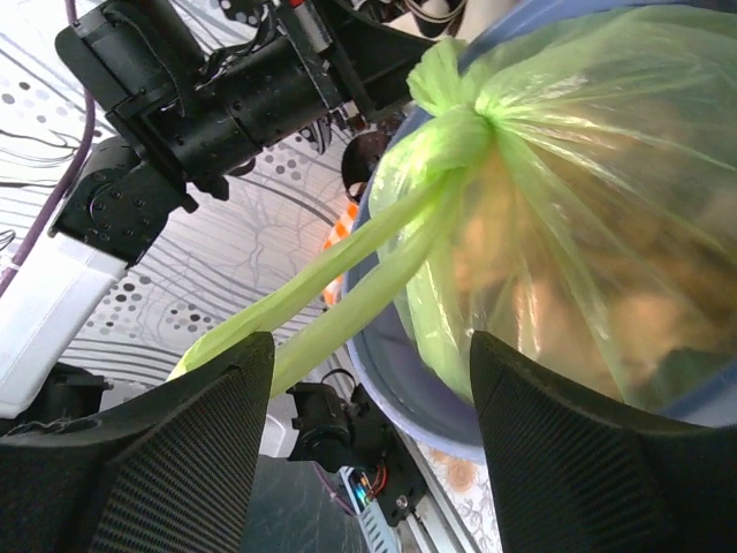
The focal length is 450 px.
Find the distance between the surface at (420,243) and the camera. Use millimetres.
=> Approx. 185mm.
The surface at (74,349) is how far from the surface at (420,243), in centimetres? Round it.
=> Approx. 75cm.
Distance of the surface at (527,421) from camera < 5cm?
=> No.
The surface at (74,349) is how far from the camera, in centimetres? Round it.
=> Approx. 72cm.
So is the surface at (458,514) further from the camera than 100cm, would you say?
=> No.
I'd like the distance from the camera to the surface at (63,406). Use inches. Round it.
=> Approx. 16in.
